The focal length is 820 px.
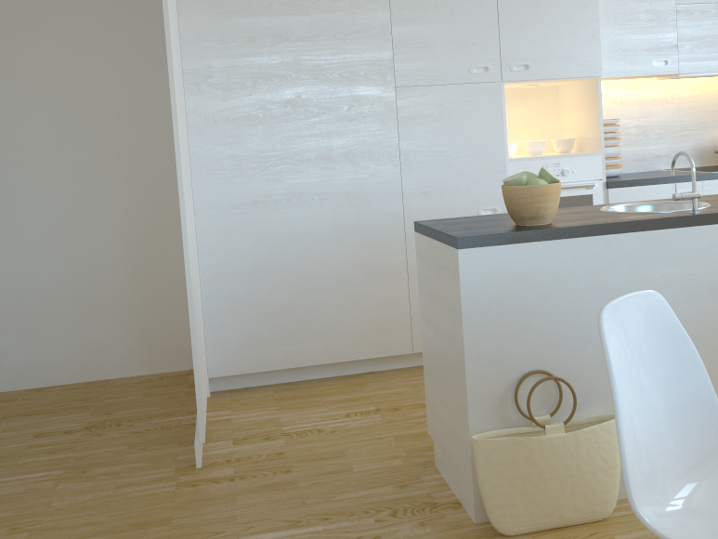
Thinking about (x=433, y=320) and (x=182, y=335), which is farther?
(x=182, y=335)

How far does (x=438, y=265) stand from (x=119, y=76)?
265 cm

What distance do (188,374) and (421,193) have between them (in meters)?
1.72

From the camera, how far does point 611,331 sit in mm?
1752

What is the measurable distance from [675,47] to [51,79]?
3.64m

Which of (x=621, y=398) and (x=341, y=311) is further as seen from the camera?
(x=341, y=311)

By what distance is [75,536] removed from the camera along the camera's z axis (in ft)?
9.67

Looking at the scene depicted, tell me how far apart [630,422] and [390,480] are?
62.5 inches

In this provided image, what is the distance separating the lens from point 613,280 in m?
2.74

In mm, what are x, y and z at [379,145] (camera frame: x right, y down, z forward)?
(109, -663, 4359)

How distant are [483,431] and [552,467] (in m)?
0.25

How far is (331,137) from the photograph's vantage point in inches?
170

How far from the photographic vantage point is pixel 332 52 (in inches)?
167

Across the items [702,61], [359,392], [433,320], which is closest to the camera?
[433,320]

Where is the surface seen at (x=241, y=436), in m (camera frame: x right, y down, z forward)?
(-0.52, 0.74, 3.78)

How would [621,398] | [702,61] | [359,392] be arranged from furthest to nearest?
[702,61]
[359,392]
[621,398]

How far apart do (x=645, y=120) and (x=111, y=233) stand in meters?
3.39

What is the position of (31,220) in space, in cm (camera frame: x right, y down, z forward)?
(-184, -28, 470)

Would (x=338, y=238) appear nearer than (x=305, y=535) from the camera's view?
No

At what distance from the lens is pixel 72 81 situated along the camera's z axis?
4.63 m

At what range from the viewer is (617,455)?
270 cm

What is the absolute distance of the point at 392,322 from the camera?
451cm

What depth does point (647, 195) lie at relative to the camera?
15.3 ft
